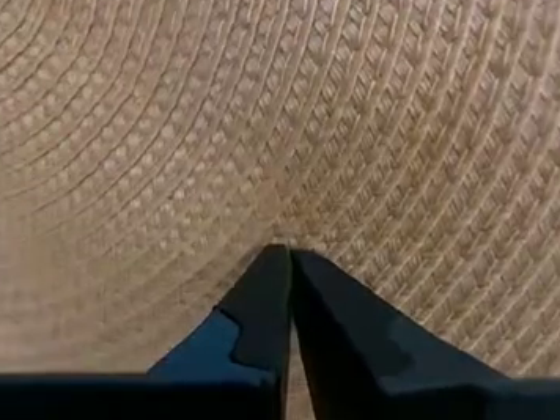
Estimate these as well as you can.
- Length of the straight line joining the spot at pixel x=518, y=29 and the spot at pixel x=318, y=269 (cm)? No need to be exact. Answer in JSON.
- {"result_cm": 6}
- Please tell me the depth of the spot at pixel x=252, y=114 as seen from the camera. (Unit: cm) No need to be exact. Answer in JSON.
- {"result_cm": 11}
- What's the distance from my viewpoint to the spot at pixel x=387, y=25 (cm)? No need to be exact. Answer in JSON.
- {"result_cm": 10}
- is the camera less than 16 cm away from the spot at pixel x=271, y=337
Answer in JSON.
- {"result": true}
